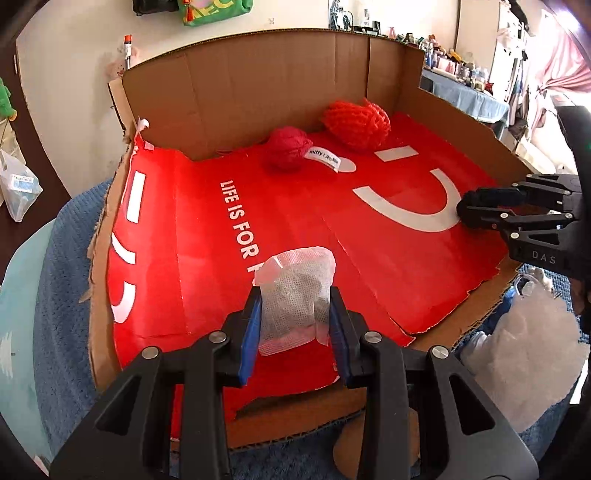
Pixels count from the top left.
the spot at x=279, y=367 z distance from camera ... 107 mm
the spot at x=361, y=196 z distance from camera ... 194 mm
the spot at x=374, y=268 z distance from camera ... 149 mm
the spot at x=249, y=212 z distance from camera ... 188 mm
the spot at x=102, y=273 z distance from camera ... 84 mm
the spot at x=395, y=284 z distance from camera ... 141 mm
